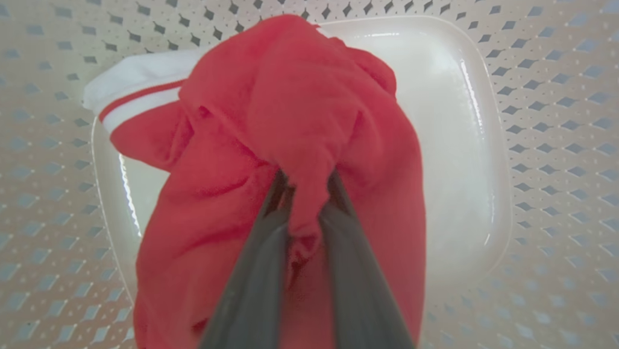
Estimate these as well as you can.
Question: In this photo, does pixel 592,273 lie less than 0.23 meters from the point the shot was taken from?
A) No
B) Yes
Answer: B

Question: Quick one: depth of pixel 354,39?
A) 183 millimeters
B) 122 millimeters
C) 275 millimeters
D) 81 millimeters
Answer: A

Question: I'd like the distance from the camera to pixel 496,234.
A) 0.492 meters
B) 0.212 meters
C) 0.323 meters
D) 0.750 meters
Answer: B

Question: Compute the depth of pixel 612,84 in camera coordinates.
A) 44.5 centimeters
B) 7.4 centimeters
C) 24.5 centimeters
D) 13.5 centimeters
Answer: D

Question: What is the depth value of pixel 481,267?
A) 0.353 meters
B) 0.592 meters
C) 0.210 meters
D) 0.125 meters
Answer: C

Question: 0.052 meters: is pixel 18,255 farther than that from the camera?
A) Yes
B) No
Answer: A

